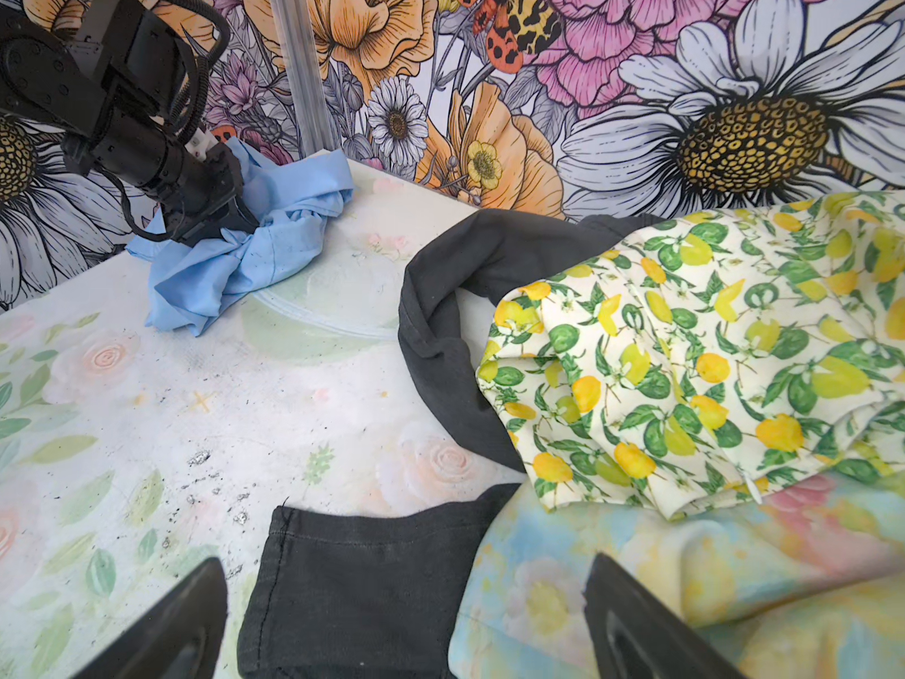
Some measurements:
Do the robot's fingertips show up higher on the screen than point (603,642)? Yes
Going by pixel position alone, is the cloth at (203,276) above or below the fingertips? Above
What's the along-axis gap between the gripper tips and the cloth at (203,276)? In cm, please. Approx. 35.4 cm
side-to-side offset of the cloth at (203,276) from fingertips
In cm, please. Left by 22.0 cm
